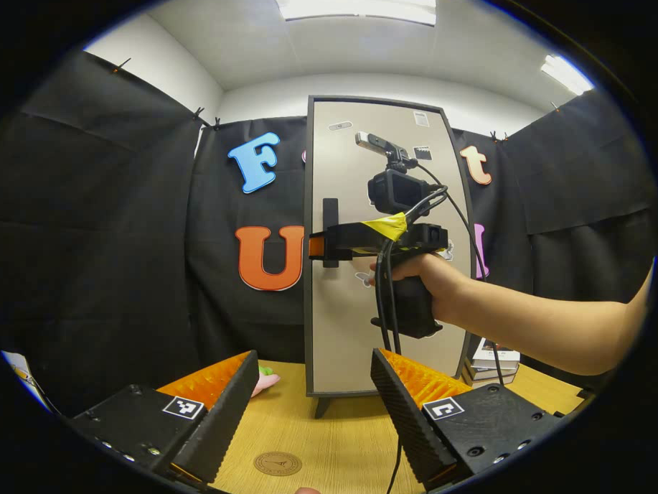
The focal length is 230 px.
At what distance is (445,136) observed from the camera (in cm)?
49.4

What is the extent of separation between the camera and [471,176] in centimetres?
94.2

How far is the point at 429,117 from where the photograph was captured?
0.500 metres

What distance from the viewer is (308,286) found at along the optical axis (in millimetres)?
459

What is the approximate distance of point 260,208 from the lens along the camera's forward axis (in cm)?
89.7

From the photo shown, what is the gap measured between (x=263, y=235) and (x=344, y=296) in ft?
1.772

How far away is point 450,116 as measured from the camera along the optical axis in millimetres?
1152

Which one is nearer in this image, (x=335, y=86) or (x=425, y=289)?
(x=425, y=289)

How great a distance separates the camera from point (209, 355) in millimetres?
837

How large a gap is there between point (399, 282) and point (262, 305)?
0.720 meters

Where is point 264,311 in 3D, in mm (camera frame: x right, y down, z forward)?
(-258, 295, 860)

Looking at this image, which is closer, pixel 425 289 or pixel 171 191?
pixel 425 289

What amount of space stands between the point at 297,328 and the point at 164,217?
78.7 cm

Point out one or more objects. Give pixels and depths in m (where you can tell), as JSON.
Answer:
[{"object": "cable", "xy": [397, 458]}, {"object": "handle", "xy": [330, 214], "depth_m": 0.457}, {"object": "table", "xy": [339, 440]}, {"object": "round brown coaster", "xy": [278, 463]}, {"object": "tall beige cabinet", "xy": [346, 329], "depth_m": 0.448}]

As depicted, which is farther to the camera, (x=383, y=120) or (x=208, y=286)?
(x=208, y=286)

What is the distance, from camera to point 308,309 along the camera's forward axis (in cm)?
45.3

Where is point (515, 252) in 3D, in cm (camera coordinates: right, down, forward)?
(94.5, 2.2, 87.8)

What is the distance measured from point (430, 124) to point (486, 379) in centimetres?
87.1
